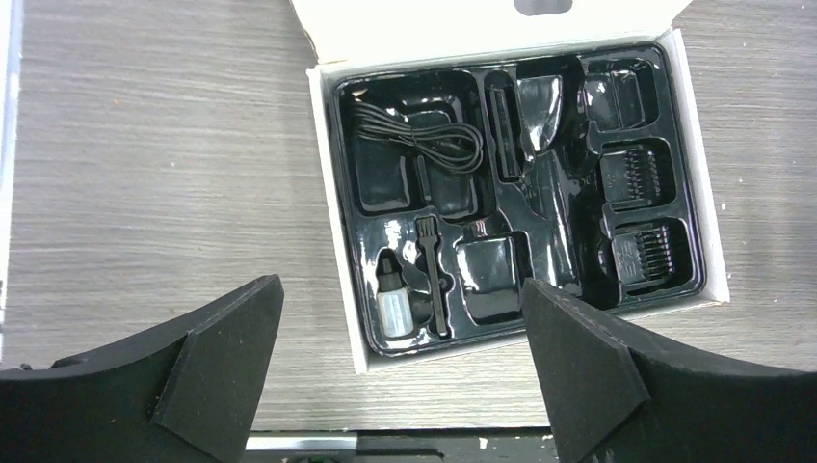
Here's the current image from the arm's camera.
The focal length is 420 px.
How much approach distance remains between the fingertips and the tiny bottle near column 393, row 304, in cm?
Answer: It's 6.2 cm.
